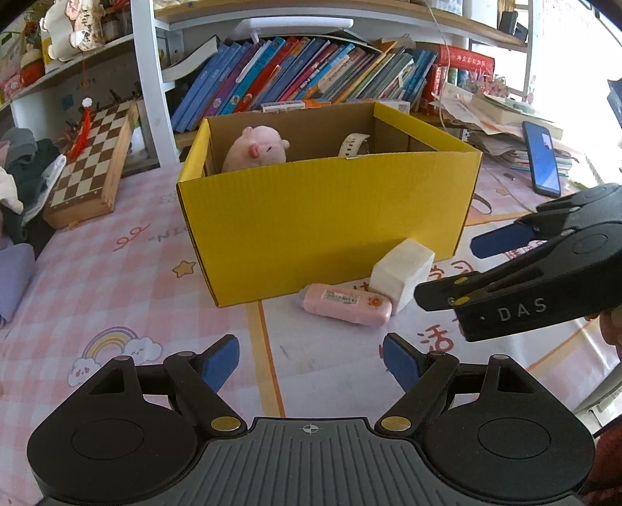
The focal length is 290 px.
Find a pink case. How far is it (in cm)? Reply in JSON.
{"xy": [346, 304], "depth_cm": 21.8}
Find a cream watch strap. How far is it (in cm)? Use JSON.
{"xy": [352, 145], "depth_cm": 30.9}
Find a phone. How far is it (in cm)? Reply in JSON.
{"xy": [542, 158], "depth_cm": 40.7}
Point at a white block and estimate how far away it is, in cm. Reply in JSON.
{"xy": [402, 273], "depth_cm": 21.1}
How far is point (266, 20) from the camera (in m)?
0.354
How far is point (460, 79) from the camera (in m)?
0.626
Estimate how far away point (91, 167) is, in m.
0.368
